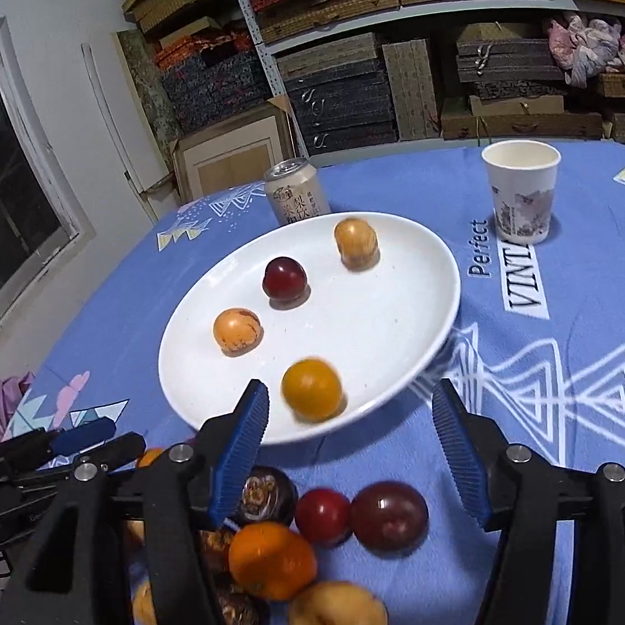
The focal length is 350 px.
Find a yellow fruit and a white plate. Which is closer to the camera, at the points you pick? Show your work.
Yellow fruit: pixel (310, 385), depth: about 19.3 cm
White plate: pixel (382, 322), depth: about 26.6 cm
Compare the depths: 19.3 < 26.6
Closer to the camera: yellow fruit
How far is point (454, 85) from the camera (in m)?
1.115
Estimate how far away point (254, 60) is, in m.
1.145
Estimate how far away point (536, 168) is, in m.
0.237
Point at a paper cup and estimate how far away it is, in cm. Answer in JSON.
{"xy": [523, 169], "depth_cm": 24.1}
